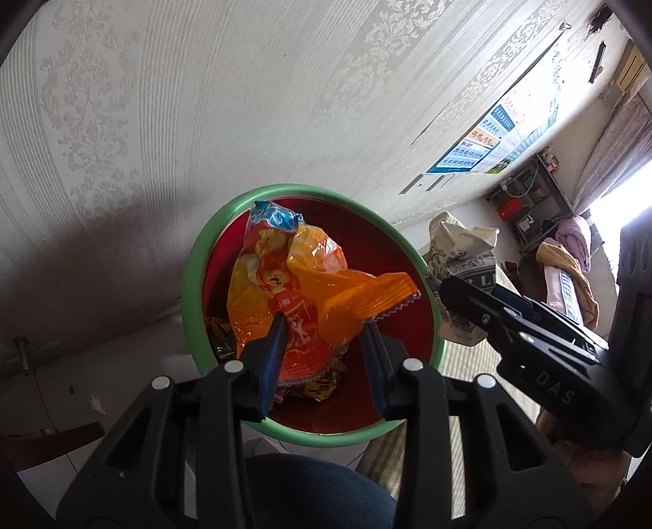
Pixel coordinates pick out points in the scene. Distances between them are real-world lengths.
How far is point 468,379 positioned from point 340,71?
399mm

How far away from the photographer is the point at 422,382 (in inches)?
2.64

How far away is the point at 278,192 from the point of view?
228 mm

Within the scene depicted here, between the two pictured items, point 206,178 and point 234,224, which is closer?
point 234,224

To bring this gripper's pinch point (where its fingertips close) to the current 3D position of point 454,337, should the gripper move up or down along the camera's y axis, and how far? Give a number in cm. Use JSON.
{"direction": "down", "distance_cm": 1.9}

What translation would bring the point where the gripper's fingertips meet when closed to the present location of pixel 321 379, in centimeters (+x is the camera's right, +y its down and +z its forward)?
(-0.4, 13.5, 18.1)

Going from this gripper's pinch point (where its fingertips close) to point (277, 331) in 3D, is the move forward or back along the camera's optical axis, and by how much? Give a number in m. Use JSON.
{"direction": "back", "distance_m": 0.030}

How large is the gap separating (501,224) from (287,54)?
2471 millimetres

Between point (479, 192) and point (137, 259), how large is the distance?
6.629 ft

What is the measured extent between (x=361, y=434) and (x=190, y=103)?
11.70 inches

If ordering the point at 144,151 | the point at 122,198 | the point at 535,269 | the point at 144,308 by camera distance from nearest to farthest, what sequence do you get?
the point at 144,151 < the point at 122,198 < the point at 144,308 < the point at 535,269

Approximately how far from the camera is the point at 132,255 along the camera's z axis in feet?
0.904

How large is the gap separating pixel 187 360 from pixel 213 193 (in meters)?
0.450

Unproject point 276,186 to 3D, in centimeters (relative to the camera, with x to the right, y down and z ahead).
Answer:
(-4.5, -6.4, 22.7)

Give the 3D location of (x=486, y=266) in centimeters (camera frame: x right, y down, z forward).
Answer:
(11.0, 0.8, 14.6)

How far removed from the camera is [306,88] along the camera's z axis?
0.208m

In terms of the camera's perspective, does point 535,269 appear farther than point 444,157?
Yes

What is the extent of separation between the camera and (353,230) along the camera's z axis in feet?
0.966

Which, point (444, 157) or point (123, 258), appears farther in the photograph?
point (444, 157)

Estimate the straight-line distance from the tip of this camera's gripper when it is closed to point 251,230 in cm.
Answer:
7.1

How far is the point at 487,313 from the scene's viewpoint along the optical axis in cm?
11.1

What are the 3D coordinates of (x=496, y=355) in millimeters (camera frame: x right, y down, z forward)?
(285, 166, 320)

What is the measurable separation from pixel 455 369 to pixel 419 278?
0.133 metres

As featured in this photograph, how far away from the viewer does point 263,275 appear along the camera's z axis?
136mm

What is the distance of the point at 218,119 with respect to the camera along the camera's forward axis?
190 mm

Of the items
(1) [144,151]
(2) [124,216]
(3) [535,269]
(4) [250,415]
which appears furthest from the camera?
(3) [535,269]

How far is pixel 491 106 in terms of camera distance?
0.406 meters
